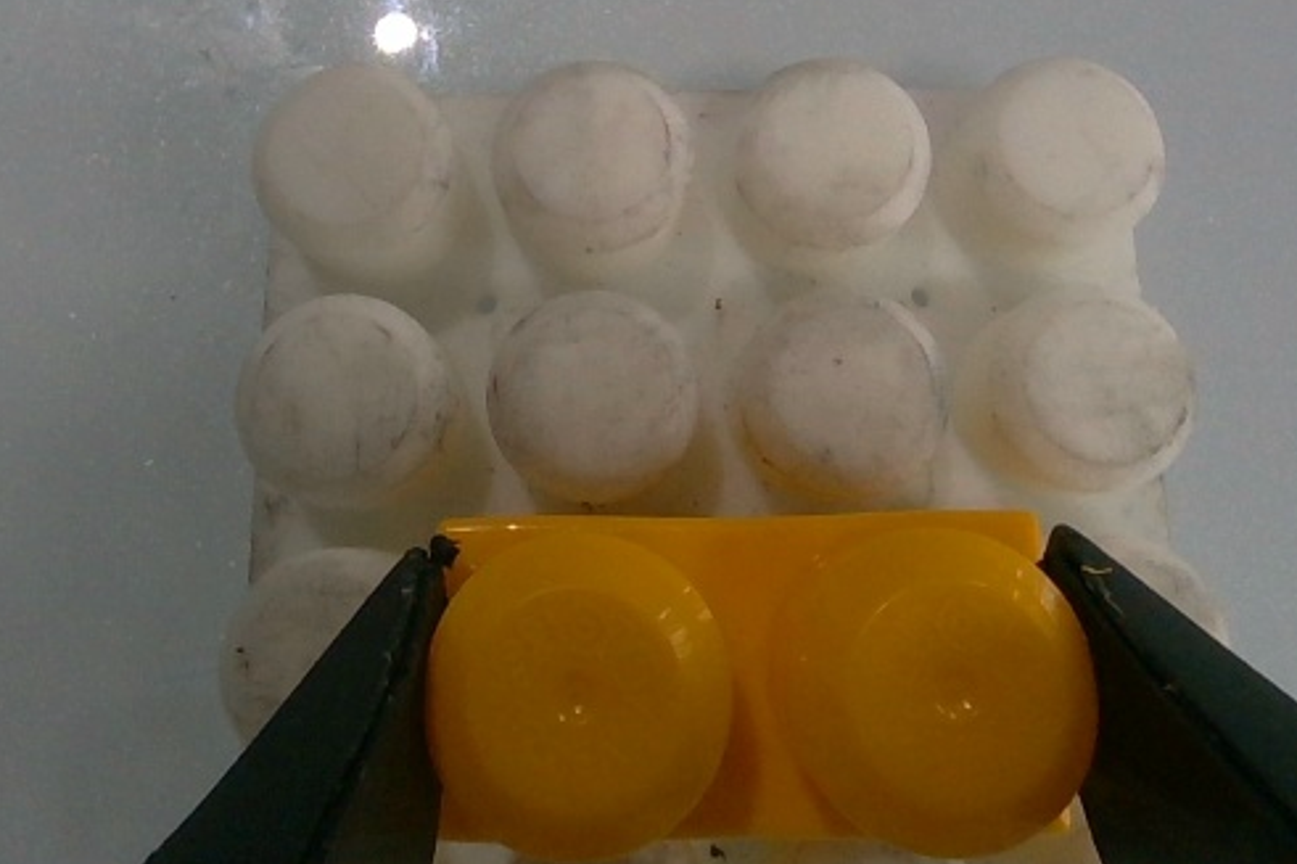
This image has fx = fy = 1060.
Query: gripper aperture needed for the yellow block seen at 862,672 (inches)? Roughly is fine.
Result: About 1 inch.
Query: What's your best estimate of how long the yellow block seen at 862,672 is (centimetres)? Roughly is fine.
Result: About 5 centimetres.
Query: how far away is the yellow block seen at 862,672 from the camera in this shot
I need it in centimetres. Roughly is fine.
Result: About 8 centimetres.
